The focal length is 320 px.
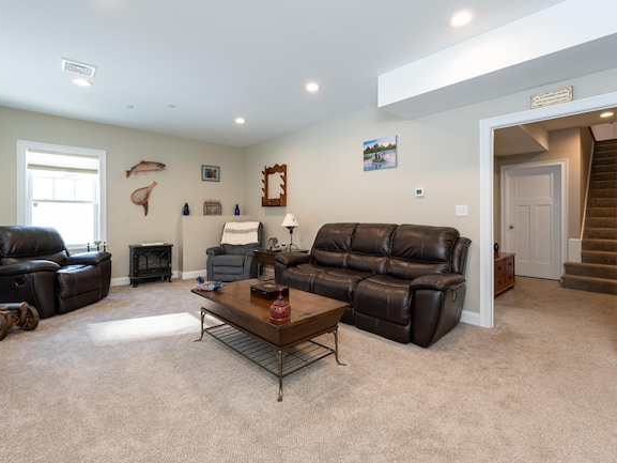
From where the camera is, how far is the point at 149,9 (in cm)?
225

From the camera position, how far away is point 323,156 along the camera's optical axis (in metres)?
4.97

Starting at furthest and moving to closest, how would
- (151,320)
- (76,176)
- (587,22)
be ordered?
1. (76,176)
2. (151,320)
3. (587,22)

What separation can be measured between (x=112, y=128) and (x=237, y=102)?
2457 millimetres

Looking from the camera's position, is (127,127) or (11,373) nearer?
(11,373)

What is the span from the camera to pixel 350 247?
4.03m

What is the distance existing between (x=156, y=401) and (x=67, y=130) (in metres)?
4.59

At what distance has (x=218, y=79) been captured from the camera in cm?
343

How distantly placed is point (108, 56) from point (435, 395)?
3.87m

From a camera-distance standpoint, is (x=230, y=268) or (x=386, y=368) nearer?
(x=386, y=368)

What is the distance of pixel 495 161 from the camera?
6.21 meters

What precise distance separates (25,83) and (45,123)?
120 centimetres

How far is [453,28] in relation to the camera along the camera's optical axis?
2.54 metres

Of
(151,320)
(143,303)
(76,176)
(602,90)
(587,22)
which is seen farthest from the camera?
(76,176)

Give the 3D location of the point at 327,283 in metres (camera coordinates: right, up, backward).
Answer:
(0.20, -0.55, -3.34)

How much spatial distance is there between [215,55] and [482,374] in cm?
346

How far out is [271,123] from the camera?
5.04 metres

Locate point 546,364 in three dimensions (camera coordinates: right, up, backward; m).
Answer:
(1.84, -1.03, -2.50)

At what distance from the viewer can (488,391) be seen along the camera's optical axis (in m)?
2.08

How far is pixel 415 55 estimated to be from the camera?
9.69 ft

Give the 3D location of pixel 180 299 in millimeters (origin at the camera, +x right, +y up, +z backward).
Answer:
(-1747, -928, -4236)

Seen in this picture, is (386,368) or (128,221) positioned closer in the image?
(386,368)

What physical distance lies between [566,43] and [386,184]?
2.19 metres
